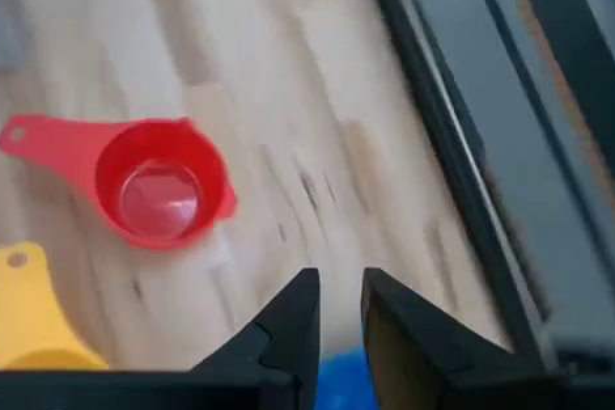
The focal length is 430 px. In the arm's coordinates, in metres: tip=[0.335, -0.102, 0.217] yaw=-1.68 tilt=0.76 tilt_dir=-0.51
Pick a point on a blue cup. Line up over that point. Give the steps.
Blue cup: at (344, 398)
Going straight down, the gripper lands at: (208, 331)
Error right in the picture ≈ 0.092 m
Error up in the picture ≈ -0.046 m
Picture right, in the arm's axes = (cos(yaw), sin(yaw)) = (cos(-1.68), sin(-1.68)) = (-0.109, -0.994)
Picture up, in the arm's axes = (-sin(yaw), cos(yaw)) = (0.994, -0.109)
Move = error right × picture right + error up × picture up = 0.092 × (-0.109, -0.994) + (-0.046) × (0.994, -0.109) = (-0.056, -0.086) m
New position = tip + move = (0.335, -0.102) + (-0.056, -0.086) = (0.279, -0.188) m
Length of the move = √((-0.056)² + (-0.086)²) = 0.103 m
Lined up before moving (within 0.02 m)? 0.103 ≥ 0.02, so no
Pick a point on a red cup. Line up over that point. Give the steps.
Red cup: at (161, 191)
Going straight down, the gripper lands at: (208, 331)
Error right in the picture ≈ -0.044 m
Error up in the picture ≈ 0.102 m
Picture right, in the arm's axes = (cos(yaw), sin(yaw)) = (cos(-1.68), sin(-1.68)) = (-0.109, -0.994)
Picture up, in the arm's axes = (-sin(yaw), cos(yaw)) = (0.994, -0.109)
Move = error right × picture right + error up × picture up = -0.044 × (-0.109, -0.994) + 0.102 × (0.994, -0.109) = (0.106, 0.033) m
New position = tip + move = (0.335, -0.102) + (0.106, 0.033) = (0.441, -0.069) m
Length of the move = √(0.106² + 0.033²) = 0.111 m
Lined up before moving (within 0.02 m)? 0.111 ≥ 0.02, so no
